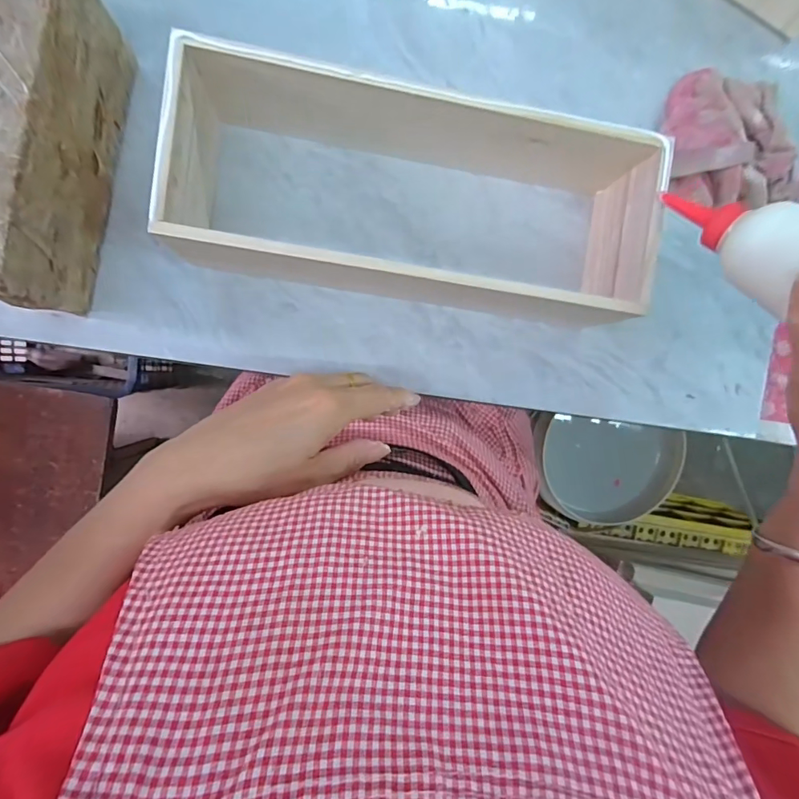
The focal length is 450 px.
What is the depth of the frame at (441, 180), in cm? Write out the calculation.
Endpoints: (158, 142), (659, 242)
True span ≈ 38.4 cm
Span in the image = √((659 - 158)² + (242 - 142)²) = 511 px
Distance = focal length · true span / span in the image = 450 · 38.4 / 511 = 33.8 cm
